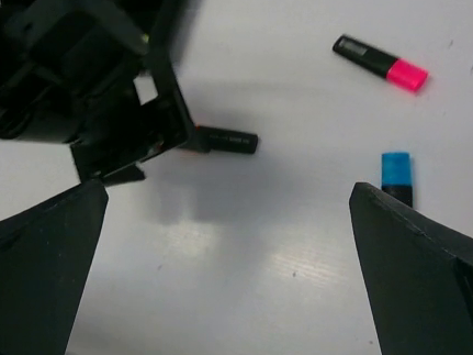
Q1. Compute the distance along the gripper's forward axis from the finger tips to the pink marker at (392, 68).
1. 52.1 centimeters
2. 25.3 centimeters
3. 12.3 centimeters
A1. 2.

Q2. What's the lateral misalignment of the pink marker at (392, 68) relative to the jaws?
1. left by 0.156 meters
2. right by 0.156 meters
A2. 2.

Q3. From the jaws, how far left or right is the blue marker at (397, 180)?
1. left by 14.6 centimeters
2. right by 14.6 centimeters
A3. 2.

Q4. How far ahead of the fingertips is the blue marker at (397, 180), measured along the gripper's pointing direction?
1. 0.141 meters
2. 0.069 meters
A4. 1.

